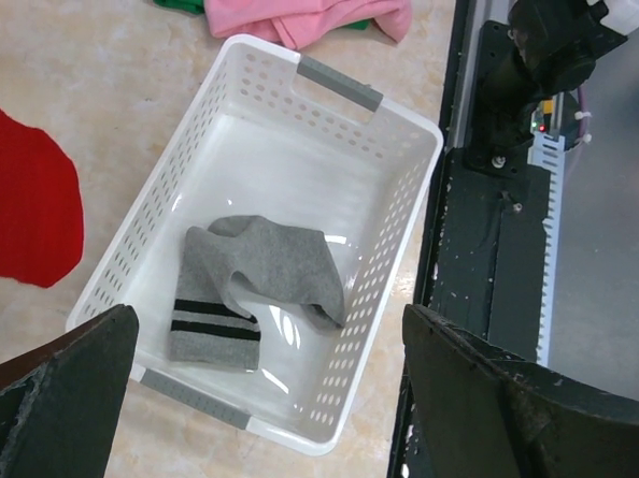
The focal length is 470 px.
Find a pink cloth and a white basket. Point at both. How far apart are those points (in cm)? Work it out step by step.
Pink cloth: pixel (289, 22), depth: about 48.5 cm
White basket: pixel (268, 156), depth: about 46.9 cm
Gap across the image: about 14.7 cm
Depth gap = 48.5 - 46.9 = 1.6 cm
Total distance = sqrt(gap across the image^2 + depth gap^2) = sqrt(14.7^2 + 1.6^2) = 14.8 cm
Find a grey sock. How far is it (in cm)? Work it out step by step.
Location: (258, 249)
Edges: (177, 284), (343, 303)
Apparent size = sqrt((343 - 177)^2 + (303 - 284)^2) = 167 px
Actual size: about 15.0 cm
Distance = focal length * actual size / apparent size = 470 * 15.0 / 167 = 42.2 cm
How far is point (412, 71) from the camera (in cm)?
52.2
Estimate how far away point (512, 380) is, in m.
0.09
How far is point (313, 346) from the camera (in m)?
0.43
